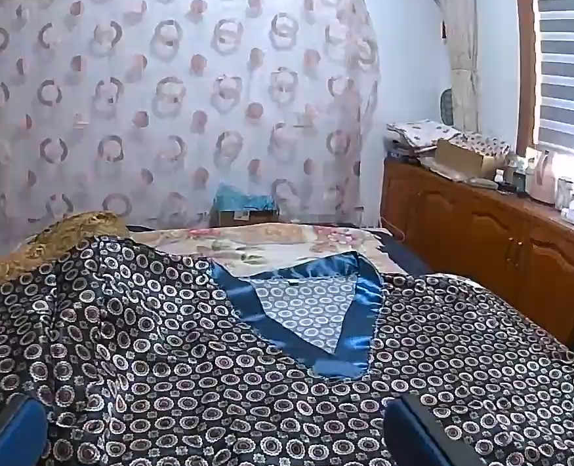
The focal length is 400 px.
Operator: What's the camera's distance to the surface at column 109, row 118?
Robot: I'd estimate 194cm.
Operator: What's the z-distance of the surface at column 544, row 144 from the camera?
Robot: The depth is 178cm.
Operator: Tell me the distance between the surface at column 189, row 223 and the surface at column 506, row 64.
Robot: Best guess: 204cm.
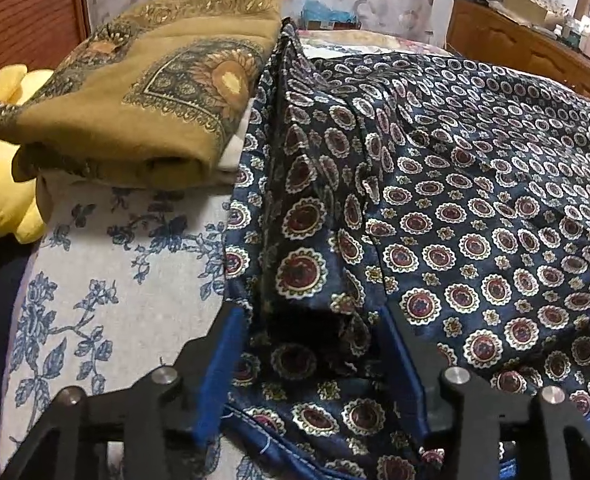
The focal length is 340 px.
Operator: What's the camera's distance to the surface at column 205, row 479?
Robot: I'd estimate 8cm.
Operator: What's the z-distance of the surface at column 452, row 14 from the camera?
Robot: The depth is 177cm.
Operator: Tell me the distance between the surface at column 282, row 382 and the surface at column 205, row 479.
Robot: Best guess: 4cm.
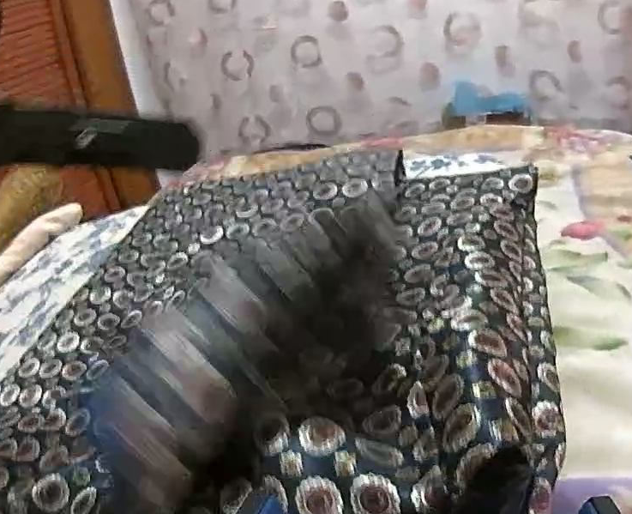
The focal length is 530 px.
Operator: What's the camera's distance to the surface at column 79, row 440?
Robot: I'd estimate 21cm.
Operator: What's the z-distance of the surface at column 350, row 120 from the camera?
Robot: The depth is 225cm.
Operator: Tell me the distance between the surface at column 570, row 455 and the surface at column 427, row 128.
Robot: Best guess: 190cm.
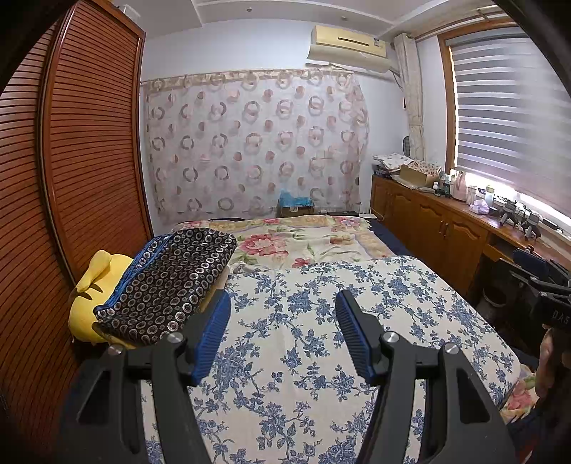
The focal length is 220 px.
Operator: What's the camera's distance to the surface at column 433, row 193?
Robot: I'd estimate 152cm.
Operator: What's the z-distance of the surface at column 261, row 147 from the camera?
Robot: The depth is 200cm.
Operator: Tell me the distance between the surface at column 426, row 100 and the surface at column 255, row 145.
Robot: Best guess: 185cm.
